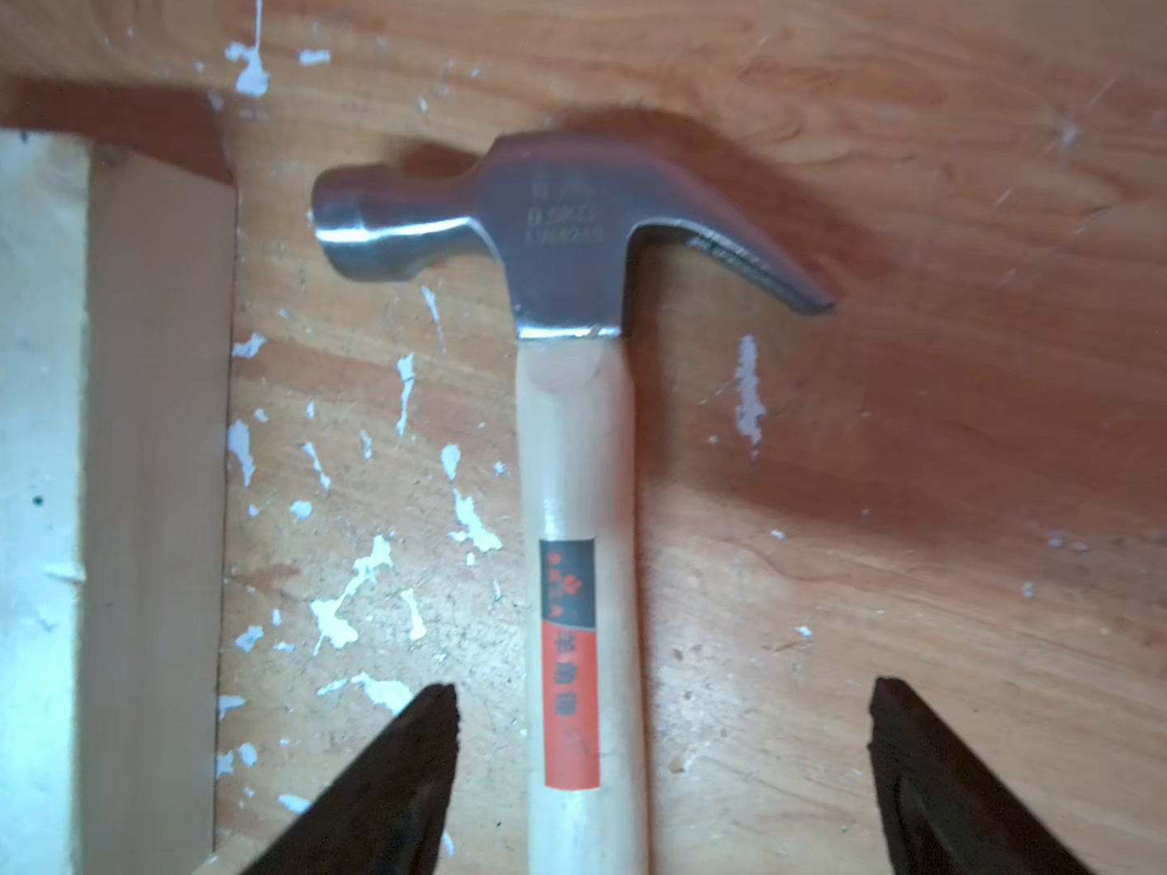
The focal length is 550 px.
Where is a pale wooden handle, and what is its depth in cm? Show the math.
Pixel: (587, 825)
Opposite edges: (529, 623), (637, 620)
Size in the image = sqrt((637 - 529)**2 + (623 - 620)**2) = 108 px
Actual size ~ 2.9 cm
Distance = focal length * actual size / size in the image = 550 * 2.9 / 108 = 14.8 cm
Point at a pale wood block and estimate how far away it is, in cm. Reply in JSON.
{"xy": [65, 244], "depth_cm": 13.3}
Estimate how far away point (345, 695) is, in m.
0.173
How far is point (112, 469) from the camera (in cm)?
14.3
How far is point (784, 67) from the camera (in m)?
0.152
